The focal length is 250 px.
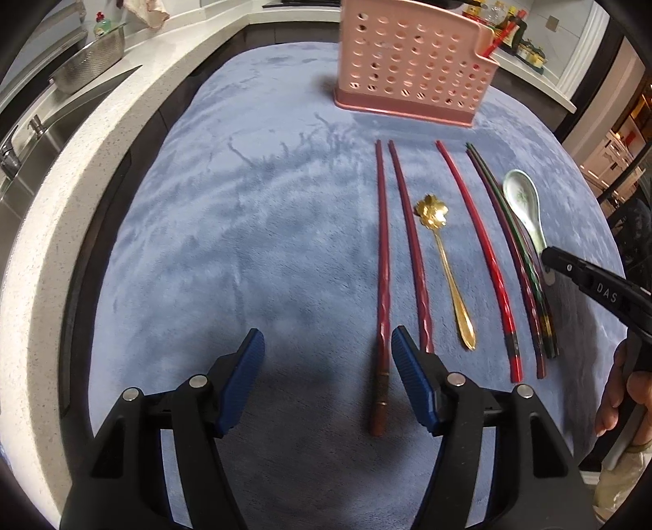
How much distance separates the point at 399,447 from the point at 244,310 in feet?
0.423

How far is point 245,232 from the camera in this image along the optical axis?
0.168m

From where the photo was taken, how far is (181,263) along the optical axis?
0.155 metres

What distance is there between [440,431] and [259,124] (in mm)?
279

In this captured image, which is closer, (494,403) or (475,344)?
(494,403)

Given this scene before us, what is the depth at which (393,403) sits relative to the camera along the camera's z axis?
0.428 feet

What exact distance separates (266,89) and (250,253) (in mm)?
243

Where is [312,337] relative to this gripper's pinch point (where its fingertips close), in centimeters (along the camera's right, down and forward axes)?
(-0.8, 0.8, 1.4)

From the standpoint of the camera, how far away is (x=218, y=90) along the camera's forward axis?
0.263 m

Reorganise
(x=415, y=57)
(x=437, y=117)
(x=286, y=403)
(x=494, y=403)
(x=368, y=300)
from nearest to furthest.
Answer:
1. (x=494, y=403)
2. (x=286, y=403)
3. (x=368, y=300)
4. (x=415, y=57)
5. (x=437, y=117)

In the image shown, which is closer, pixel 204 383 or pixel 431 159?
pixel 204 383

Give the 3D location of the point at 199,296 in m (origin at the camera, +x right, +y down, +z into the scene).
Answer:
(-0.083, 0.021, 0.147)

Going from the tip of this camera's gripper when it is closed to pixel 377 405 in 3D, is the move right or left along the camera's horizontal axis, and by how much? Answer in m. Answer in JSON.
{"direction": "right", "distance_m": 0.030}

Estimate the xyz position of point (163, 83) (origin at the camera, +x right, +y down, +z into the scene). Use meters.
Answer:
(-0.229, -0.254, 0.225)

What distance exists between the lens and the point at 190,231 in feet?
0.544

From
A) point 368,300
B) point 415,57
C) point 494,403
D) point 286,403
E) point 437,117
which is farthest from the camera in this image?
point 437,117

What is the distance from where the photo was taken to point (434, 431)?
6.2 cm

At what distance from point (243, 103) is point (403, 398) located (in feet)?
1.091

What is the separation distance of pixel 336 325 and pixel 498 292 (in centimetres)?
12.8

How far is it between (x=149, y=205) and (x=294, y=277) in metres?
0.156

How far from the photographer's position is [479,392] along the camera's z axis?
6.5cm

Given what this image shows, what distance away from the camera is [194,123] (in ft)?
0.765

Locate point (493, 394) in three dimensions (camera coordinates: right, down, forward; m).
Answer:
(0.060, 0.047, 0.067)

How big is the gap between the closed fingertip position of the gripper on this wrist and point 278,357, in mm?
35

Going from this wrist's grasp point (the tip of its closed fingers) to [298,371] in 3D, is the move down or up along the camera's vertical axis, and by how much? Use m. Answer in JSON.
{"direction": "down", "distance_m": 0.027}

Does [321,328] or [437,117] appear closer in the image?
[321,328]

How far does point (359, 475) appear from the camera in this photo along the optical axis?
0.110 metres
